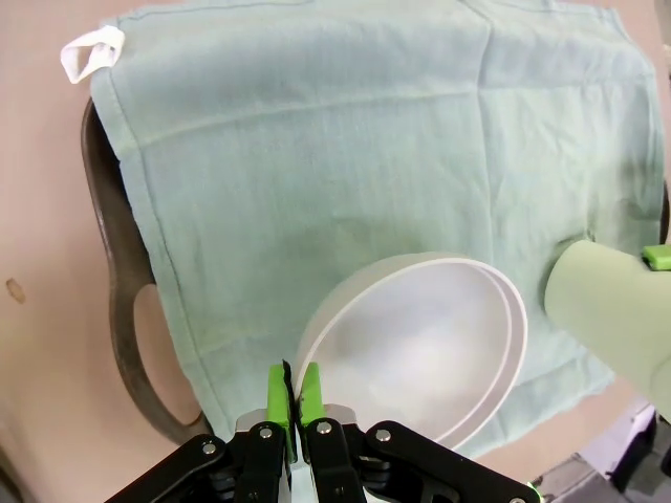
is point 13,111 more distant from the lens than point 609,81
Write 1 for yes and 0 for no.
0
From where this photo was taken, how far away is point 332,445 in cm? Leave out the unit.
9.6
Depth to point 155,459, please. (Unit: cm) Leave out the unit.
21.9
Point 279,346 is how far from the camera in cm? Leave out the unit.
20.4
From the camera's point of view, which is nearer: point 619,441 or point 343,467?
point 343,467
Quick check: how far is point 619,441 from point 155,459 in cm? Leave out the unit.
208.9
